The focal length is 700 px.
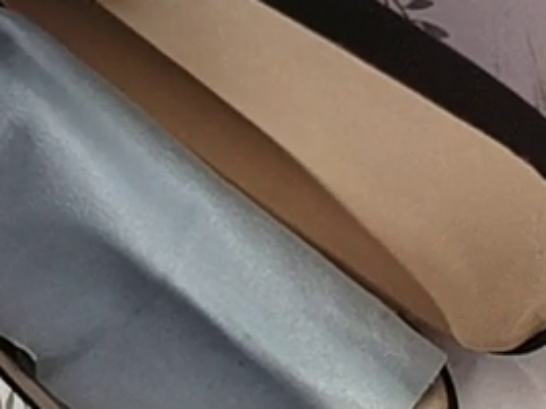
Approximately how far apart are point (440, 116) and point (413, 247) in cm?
3.7

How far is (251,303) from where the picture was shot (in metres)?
0.137

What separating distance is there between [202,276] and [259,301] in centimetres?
1.3

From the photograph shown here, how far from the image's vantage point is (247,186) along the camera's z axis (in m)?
0.141

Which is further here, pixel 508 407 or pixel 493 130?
pixel 508 407

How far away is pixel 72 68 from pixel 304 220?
6.1 cm

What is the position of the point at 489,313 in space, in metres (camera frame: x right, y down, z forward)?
(0.037, 0.019, 0.117)

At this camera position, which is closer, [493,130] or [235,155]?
[493,130]

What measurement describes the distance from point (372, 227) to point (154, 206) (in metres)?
0.045

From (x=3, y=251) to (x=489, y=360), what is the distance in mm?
103

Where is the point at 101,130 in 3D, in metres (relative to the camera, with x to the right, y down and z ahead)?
(-0.037, -0.016, 0.147)

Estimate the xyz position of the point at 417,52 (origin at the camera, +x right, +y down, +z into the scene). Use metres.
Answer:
(0.020, -0.021, 0.093)

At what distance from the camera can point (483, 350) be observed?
0.128 m

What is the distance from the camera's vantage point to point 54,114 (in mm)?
150

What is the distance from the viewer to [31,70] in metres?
0.150

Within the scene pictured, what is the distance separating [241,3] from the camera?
0.104 m

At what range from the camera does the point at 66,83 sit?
0.148 m

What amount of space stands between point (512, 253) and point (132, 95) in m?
0.087

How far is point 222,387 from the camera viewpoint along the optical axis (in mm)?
133

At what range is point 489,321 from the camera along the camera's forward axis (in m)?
0.119
